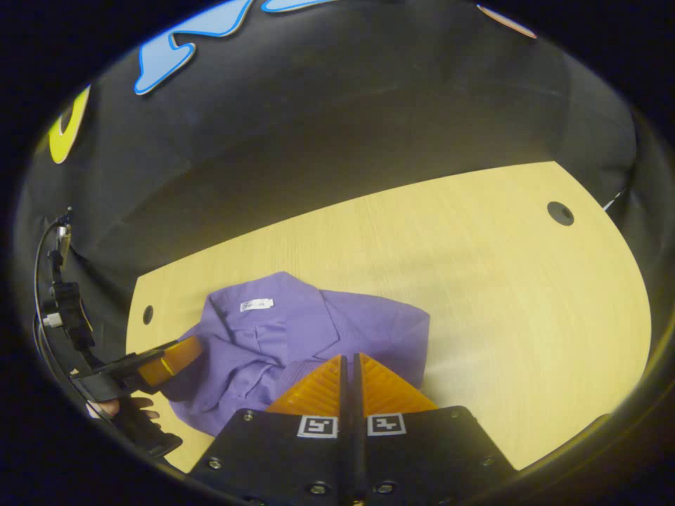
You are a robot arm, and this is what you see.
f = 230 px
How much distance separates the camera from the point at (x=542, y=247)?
About 22.4 centimetres.

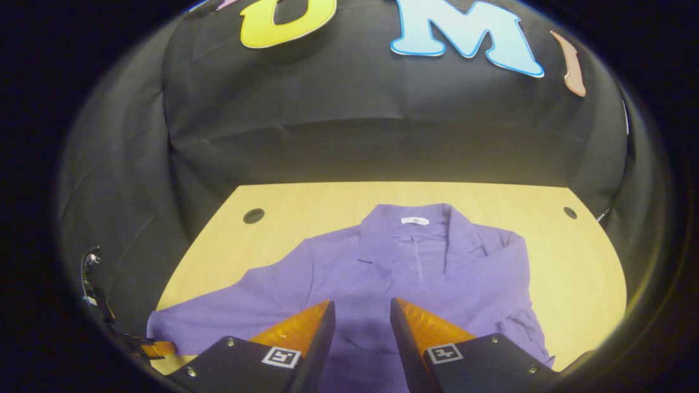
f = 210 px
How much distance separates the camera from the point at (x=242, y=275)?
About 30.5 centimetres.

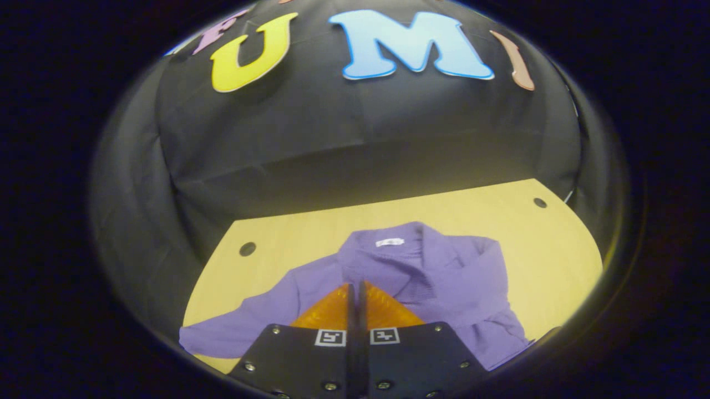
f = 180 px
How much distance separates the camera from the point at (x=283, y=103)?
About 33.6 centimetres.

